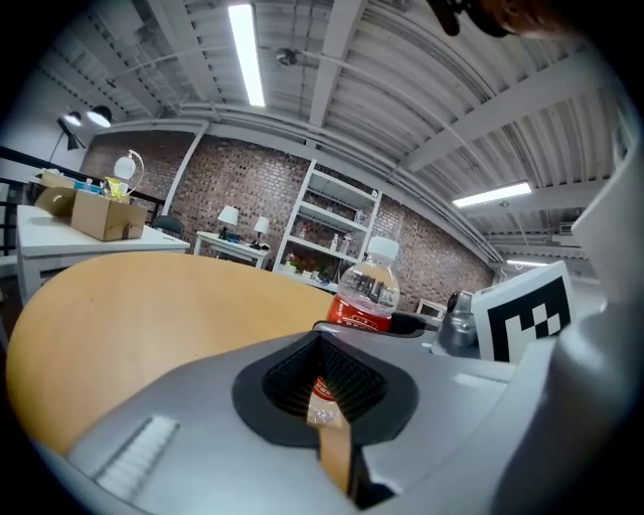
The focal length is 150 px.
Prompt: Do you think point (397,259) or the bottle at pixel (367,297) is closer to the camera?
Response: The bottle at pixel (367,297).

Prompt: Give the 3D distance separating point (432,244) and the bottle at pixel (367,297). Use m.
Response: ~3.55 m.

Prompt: Nearer to camera: point (400,283), or point (259,186)?
Response: Point (259,186).

